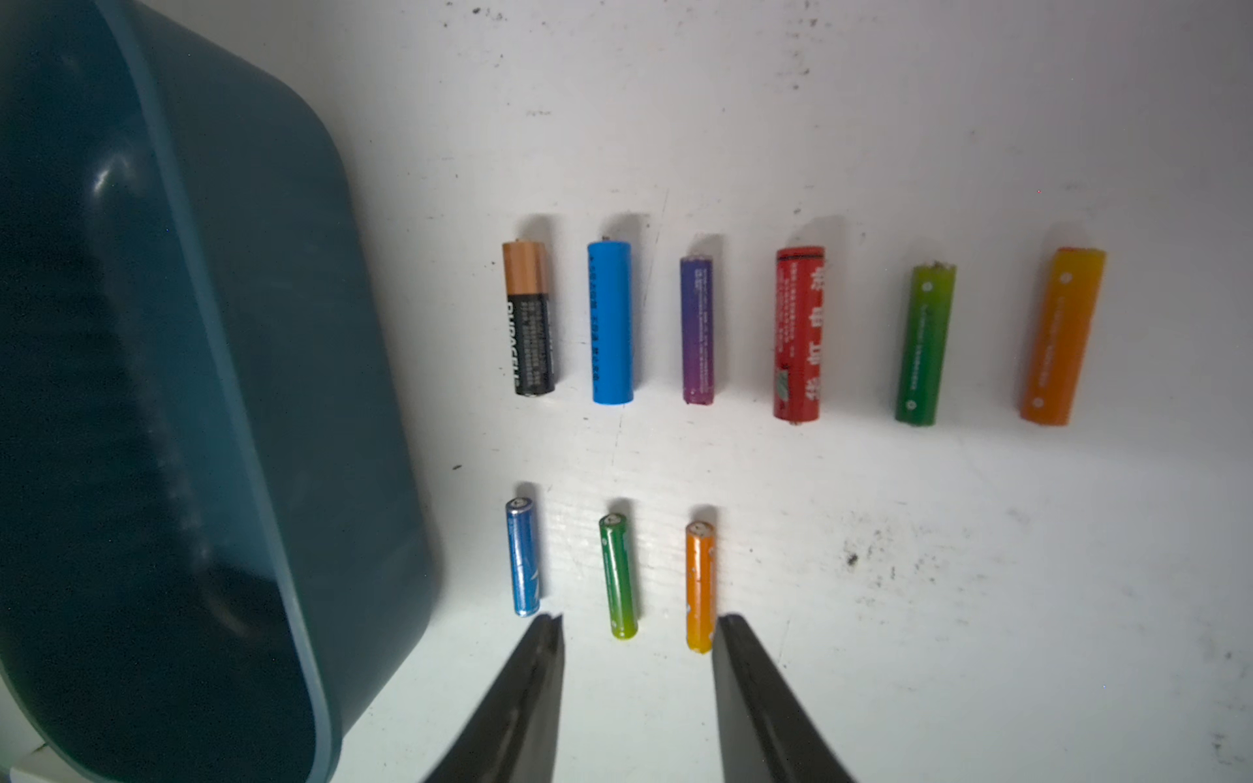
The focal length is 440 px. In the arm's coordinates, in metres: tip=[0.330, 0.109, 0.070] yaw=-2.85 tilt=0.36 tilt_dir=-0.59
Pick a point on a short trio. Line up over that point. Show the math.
Short trio: pixel (618, 575)
Where the gripper would land: (671, 506)
Error right in the picture: about -0.019 m
Error up in the picture: about -0.024 m
Picture right, in the arm's axes = (cos(yaw), sin(yaw)) = (cos(-2.85), sin(-2.85)) = (-0.958, -0.287)
Picture up, in the arm's axes = (-sin(yaw), cos(yaw)) = (0.287, -0.958)
Move = error right * picture right + error up * picture up = -0.019 * (-0.958, -0.287) + (-0.024) * (0.287, -0.958) = (0.011, 0.028) m
Target = tip + move = (0.330, 0.109) + (0.011, 0.028) = (0.341, 0.137) m
Distance to move = sqrt(0.011^2 + 0.028^2) = 0.030 m
Already lined up (within 0.02 m)? 0.030 >= 0.02, so no
